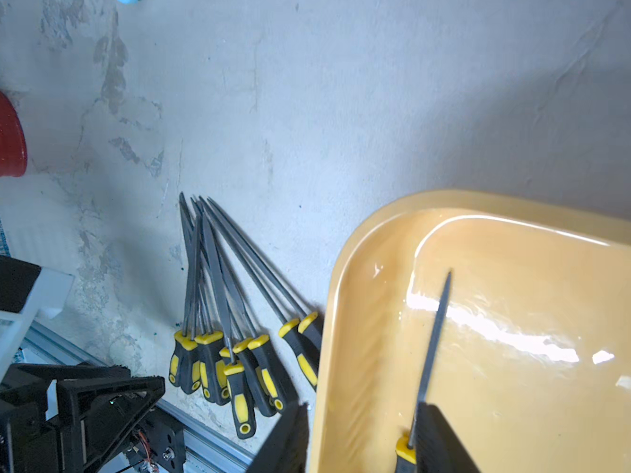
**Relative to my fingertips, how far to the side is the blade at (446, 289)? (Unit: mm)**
Right: 45 mm.

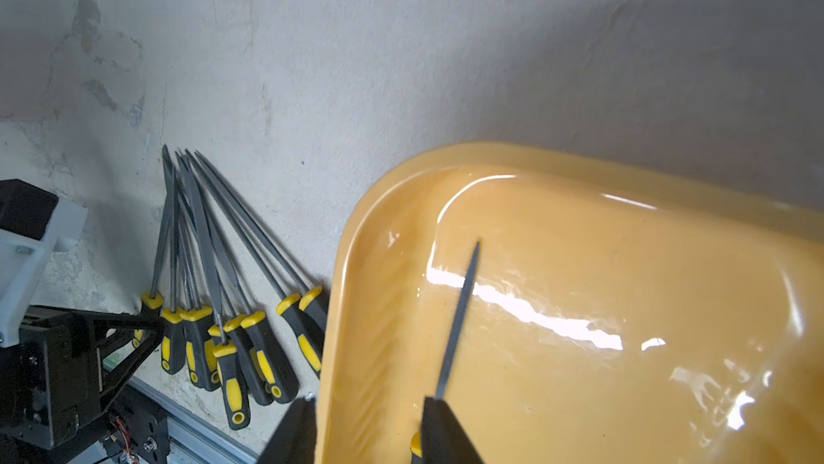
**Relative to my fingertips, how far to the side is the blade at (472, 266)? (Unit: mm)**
Right: 48 mm.

